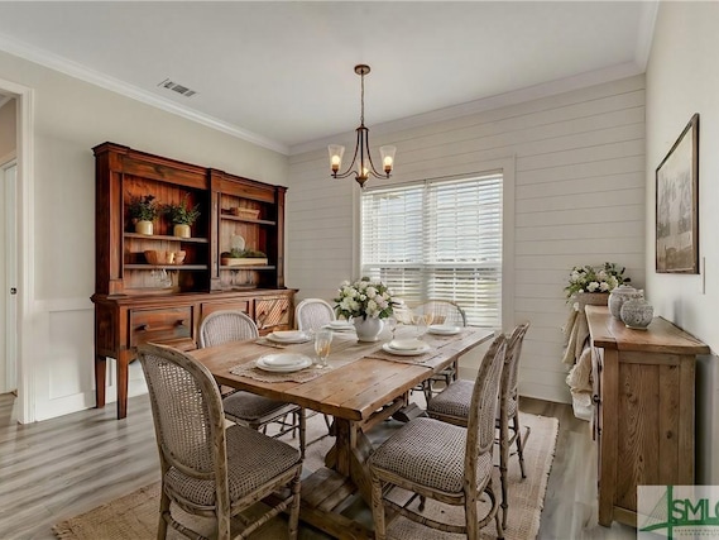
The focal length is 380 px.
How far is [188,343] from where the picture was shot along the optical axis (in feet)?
11.8

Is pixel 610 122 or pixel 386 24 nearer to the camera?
pixel 386 24

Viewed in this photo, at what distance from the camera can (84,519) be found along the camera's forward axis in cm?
192

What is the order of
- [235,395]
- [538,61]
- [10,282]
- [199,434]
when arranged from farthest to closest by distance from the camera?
1. [10,282]
2. [538,61]
3. [235,395]
4. [199,434]

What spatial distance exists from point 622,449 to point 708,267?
35.2 inches

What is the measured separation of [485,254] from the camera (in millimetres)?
3911

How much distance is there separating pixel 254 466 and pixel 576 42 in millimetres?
3504

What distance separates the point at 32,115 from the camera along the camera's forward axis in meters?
3.05

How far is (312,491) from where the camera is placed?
74.4 inches

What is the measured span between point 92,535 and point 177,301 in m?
2.02

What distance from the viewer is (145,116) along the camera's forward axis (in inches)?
149

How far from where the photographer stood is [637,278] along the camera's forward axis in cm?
317

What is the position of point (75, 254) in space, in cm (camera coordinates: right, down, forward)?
(-245, -13, 331)

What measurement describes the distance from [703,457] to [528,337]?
2.00 meters

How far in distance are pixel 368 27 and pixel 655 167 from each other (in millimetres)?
2266

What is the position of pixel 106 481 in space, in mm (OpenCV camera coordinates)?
(-1497, 1251, 2275)

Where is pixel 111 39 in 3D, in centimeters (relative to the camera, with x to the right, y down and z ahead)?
(-185, -172, 287)

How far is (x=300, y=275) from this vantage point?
207 inches

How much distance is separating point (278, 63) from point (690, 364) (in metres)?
3.36

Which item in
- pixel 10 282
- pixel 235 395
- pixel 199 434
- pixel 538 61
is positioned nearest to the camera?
pixel 199 434

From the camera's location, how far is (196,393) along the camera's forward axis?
53.9 inches

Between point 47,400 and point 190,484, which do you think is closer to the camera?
point 190,484

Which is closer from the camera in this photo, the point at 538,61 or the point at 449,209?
the point at 538,61
